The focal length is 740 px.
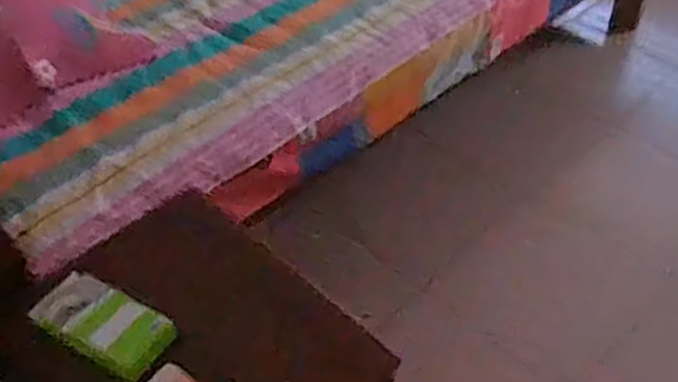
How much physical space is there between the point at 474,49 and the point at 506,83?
2.632 feet

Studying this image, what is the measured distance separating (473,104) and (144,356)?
167.9 cm

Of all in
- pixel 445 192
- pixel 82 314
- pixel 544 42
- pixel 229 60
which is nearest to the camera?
pixel 82 314

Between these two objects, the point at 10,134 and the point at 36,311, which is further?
the point at 10,134

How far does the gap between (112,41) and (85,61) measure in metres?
0.079

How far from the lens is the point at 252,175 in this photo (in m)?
1.302

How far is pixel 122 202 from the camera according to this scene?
3.962 feet

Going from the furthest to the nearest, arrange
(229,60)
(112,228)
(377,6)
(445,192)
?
(445,192) → (377,6) → (229,60) → (112,228)

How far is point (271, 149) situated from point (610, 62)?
1.482 meters

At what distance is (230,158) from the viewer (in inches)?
51.12

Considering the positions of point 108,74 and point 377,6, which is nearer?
point 108,74

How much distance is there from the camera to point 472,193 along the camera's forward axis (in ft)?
7.192

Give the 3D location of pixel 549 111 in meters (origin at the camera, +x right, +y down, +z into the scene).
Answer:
(0.697, -0.262, 2.443)

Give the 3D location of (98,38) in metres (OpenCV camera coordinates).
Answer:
(-0.482, -0.305, 1.494)

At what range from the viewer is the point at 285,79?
1428 mm

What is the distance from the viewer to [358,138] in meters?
1.488

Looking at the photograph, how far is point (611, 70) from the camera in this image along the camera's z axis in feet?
7.795

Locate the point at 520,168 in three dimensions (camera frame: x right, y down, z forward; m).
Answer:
(0.567, -0.071, 2.302)

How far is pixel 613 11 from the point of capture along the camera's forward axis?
231.3 cm

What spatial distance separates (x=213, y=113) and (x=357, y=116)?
28.5 centimetres

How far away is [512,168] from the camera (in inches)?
90.54

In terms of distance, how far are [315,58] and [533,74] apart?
45.98 inches
